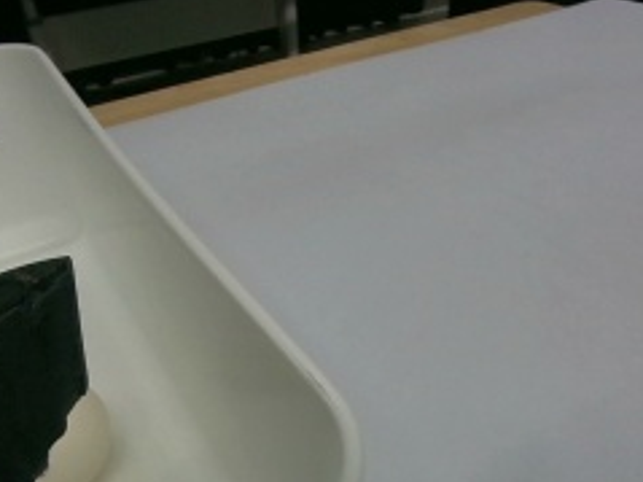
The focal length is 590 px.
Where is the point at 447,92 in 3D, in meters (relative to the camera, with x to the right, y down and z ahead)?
(0.097, -0.114, 0.455)

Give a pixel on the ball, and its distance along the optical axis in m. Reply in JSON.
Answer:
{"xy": [73, 456], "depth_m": 0.171}

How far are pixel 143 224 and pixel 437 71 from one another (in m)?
0.38

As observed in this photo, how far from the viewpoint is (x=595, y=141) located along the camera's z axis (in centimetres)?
38.5

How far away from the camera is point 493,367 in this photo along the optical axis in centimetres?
22.9

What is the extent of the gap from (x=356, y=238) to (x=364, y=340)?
0.241ft

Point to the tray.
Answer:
(189, 302)

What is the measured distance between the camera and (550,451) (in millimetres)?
198

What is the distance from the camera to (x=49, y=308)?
0.252 feet

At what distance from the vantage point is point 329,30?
250.2 centimetres

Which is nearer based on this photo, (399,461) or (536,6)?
(399,461)

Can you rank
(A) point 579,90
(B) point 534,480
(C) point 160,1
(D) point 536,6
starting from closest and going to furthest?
(B) point 534,480, (A) point 579,90, (D) point 536,6, (C) point 160,1

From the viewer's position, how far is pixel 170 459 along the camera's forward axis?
7.72 inches

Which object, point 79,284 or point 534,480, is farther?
point 79,284

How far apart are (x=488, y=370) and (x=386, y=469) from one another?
61mm

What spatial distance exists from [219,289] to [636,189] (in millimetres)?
291

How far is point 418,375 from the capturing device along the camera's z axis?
22.6cm

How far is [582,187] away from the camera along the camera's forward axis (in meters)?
0.34

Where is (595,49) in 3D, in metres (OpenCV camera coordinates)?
(0.245, -0.170, 0.528)
